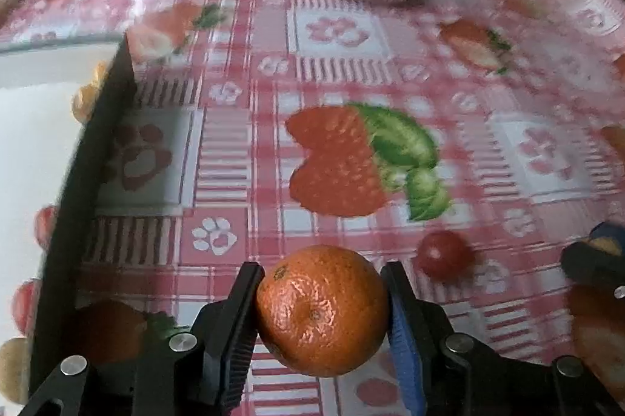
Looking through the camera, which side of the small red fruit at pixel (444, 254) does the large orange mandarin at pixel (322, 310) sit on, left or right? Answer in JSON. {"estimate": "left"}
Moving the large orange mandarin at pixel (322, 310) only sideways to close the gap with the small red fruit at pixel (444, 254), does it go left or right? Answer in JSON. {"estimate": "right"}
